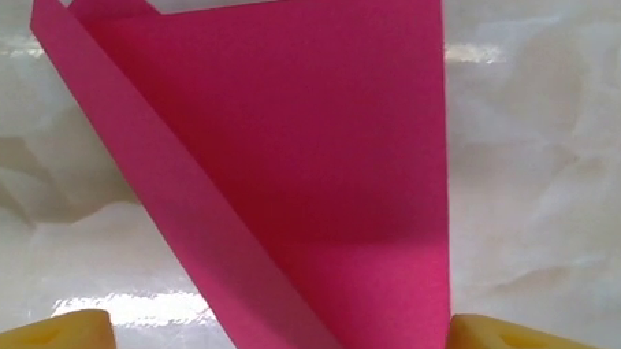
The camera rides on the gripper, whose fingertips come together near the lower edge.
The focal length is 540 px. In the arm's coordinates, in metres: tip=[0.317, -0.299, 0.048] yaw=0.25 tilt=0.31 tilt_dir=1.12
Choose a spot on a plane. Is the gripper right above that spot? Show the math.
Plane: pixel (300, 166)
Where the gripper would land: (257, 271)
Gap right in the image ≈ 0.010 m
Gap up in the image ≈ 0.022 m
Image right, in the arm's axes = (cos(yaw), sin(yaw)) = (cos(0.25), sin(0.25)) = (0.969, 0.247)
Image up, in the arm's axes = (-sin(yaw), cos(yaw)) = (-0.247, 0.969)
Move = gap right × image right + gap up × image up = 0.010 × (0.969, 0.247) + 0.022 × (-0.247, 0.969) = (0.004, 0.024) m
Target = tip + move = (0.317, -0.299) + (0.004, 0.024) = (0.321, -0.275) m
Length of the move = √(0.004² + 0.024²) = 0.024 m
Lined up (within 0.02 m)? 0.024 ≥ 0.02, so no
